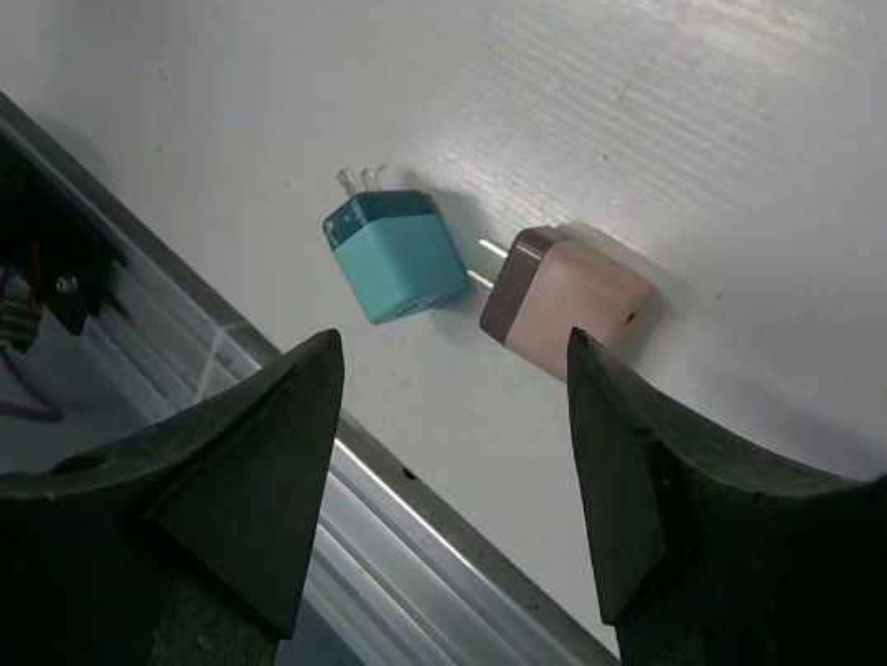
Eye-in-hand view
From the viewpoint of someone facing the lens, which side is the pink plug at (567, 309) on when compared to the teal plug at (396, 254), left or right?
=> left
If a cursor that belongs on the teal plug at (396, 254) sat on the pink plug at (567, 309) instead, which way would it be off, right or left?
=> right
